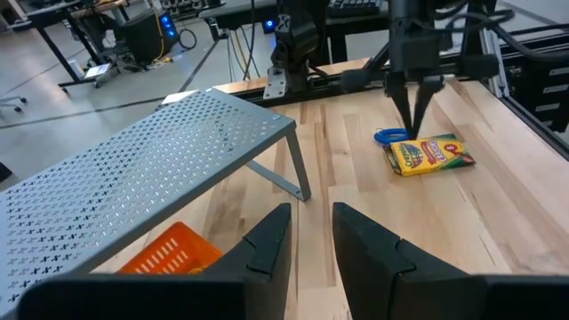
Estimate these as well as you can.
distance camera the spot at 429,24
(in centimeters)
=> Around 32.6 centimeters
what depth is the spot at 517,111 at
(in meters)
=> Around 0.461 meters
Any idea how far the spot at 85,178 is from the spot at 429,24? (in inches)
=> Around 16.8 inches
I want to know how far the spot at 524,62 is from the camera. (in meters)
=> Around 0.554 meters
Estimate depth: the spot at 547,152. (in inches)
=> Around 15.1 inches
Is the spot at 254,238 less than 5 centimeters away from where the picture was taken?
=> No
